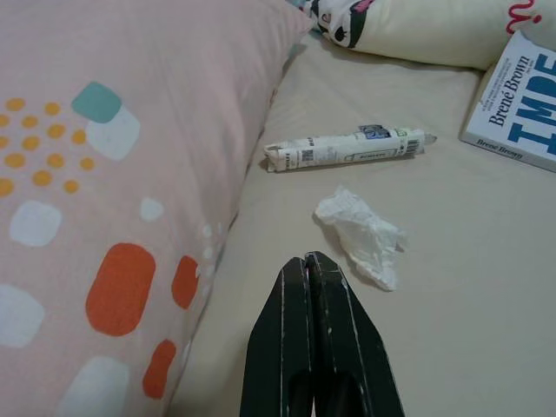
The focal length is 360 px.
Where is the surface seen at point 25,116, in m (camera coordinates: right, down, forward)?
(-0.116, -0.042, 0.160)

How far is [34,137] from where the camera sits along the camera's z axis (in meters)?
0.156

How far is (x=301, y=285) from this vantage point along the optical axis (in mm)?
86

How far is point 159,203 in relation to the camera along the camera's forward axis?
0.567ft

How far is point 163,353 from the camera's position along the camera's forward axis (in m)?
0.156

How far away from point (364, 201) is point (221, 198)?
0.382ft

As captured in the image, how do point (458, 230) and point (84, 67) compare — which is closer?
point (84, 67)

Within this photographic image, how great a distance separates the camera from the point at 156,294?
0.156m

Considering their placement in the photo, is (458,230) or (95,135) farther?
(458,230)

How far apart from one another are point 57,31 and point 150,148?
0.090 m

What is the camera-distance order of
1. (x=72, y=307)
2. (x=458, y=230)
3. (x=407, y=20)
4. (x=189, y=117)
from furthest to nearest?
(x=407, y=20), (x=458, y=230), (x=189, y=117), (x=72, y=307)

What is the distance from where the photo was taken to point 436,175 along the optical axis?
11.61 inches

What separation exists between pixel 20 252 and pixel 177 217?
0.066 metres

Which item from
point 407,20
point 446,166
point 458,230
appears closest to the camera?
point 458,230

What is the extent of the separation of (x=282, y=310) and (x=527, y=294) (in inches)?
8.76

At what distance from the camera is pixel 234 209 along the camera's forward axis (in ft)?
0.781

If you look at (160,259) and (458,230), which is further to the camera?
(458,230)

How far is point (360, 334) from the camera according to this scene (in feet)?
0.235

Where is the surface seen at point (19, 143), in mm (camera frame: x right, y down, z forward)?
(-113, -28, 152)

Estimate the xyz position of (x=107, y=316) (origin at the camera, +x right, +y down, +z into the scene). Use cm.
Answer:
(-6.8, 4.3, 13.8)

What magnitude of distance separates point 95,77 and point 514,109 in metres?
0.349

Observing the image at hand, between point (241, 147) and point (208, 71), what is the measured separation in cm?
5.6

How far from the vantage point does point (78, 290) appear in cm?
13.6
